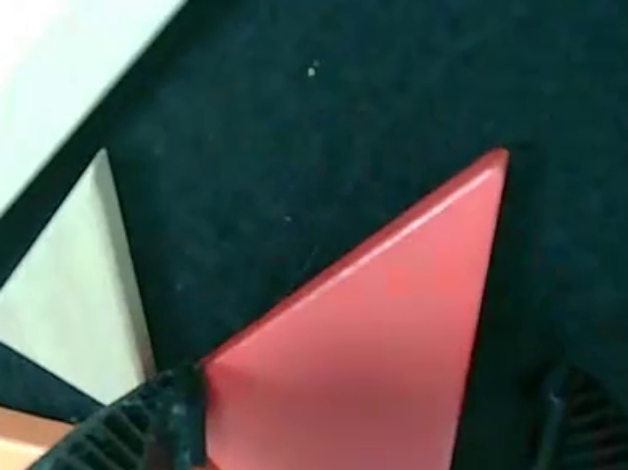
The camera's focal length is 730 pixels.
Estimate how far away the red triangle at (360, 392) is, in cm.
11.5
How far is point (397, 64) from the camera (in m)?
0.093
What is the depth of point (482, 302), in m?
0.111
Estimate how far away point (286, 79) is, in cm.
9.5
